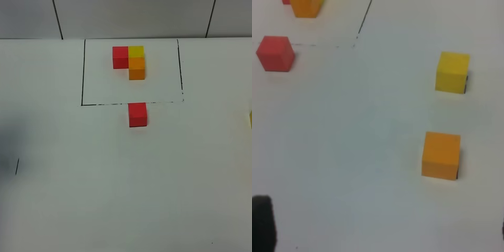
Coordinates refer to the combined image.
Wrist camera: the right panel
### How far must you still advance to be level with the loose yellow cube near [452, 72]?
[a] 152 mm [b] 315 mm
[b]

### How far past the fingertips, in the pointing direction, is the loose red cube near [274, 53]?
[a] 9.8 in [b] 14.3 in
[b]

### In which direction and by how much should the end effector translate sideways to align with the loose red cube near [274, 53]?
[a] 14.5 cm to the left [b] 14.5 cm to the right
[a]

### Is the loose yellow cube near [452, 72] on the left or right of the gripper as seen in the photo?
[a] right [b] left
[a]

